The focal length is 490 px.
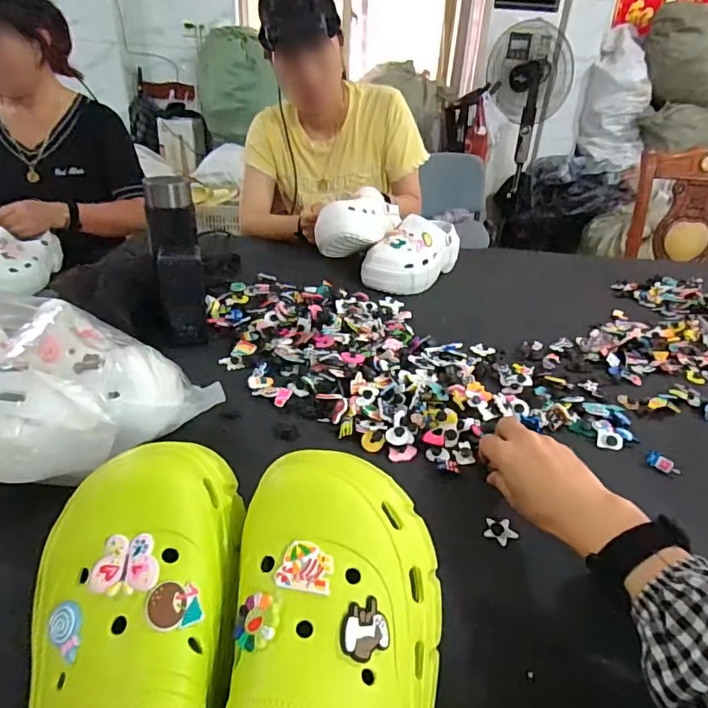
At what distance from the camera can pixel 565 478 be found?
380 mm

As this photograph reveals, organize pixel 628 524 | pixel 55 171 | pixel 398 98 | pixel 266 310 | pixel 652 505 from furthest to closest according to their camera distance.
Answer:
pixel 55 171
pixel 398 98
pixel 266 310
pixel 652 505
pixel 628 524

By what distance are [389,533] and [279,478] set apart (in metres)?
0.071

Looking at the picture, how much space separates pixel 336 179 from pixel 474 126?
182.5 cm

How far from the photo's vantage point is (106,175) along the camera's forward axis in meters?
1.262

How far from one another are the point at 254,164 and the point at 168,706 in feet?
3.661

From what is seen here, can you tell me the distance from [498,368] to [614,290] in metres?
0.445

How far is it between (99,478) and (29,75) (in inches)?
47.27

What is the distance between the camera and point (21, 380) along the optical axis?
1.246 feet

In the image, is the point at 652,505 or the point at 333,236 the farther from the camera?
the point at 333,236

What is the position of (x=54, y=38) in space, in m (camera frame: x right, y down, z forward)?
(-0.684, -0.722, 1.119)

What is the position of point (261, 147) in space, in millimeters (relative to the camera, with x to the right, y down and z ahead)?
(-214, -478, 1133)

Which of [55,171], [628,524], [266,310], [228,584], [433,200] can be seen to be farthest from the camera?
[433,200]

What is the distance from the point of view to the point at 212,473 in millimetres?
300

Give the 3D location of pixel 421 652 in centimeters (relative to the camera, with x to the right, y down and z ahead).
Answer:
(3.6, 16.0, 26.2)

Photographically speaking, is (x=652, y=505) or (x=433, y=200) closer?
(x=652, y=505)

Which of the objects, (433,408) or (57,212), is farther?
(57,212)

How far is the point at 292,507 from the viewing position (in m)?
0.278

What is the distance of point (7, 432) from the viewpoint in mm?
361

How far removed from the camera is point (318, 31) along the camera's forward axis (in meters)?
0.900

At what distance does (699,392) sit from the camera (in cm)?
64.2

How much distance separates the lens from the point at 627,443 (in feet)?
1.769
